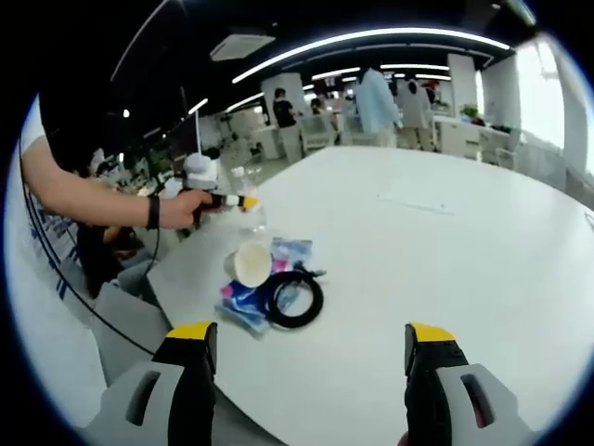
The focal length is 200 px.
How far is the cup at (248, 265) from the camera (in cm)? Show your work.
Actual size ≈ 7.2 cm
Endpoints: (235, 279), (266, 248)
Apparent size = sqrt((266 - 235)^2 + (279 - 248)^2) = 44 px
Depth = focal length * actual size / apparent size = 200 * 7.2 / 44 = 32.7 cm
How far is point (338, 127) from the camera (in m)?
2.731
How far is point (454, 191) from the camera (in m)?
0.488
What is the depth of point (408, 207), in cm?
47.1
